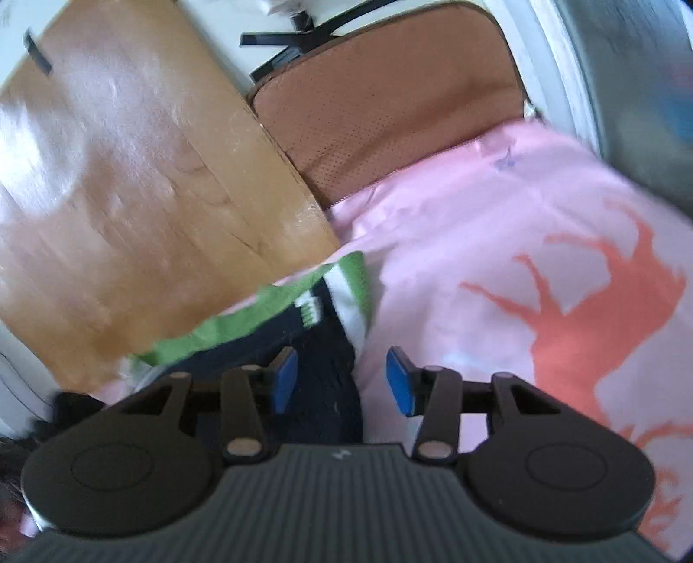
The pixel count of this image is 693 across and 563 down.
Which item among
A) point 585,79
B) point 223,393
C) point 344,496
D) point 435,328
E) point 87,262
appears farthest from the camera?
point 87,262

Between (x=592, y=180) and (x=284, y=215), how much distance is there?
33.3 centimetres

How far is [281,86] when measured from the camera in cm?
30.0

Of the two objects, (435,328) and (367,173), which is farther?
(367,173)

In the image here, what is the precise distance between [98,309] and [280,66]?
17.06 inches

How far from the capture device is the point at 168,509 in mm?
40

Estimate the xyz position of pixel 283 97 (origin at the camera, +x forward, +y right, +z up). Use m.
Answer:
(0.307, -0.077, 0.227)

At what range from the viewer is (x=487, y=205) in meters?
0.255

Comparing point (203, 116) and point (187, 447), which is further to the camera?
point (203, 116)

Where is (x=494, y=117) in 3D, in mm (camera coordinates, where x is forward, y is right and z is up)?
(341, 185, 236)

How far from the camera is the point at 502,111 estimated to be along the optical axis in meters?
0.338

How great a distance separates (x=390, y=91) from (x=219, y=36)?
0.716ft

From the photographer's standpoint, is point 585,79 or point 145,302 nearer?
point 585,79

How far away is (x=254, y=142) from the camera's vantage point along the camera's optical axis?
326mm

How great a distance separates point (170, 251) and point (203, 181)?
105 mm

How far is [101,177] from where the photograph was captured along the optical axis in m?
0.304

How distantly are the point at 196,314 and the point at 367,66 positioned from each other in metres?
0.394

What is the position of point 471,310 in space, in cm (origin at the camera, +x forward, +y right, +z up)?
(19.5, 7.6, -0.7)

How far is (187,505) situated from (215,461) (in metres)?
0.013

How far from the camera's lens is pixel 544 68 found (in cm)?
28.8

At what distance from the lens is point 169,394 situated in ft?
0.255

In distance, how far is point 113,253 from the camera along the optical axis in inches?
14.04

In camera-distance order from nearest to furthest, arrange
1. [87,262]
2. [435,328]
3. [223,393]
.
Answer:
[223,393] → [435,328] → [87,262]
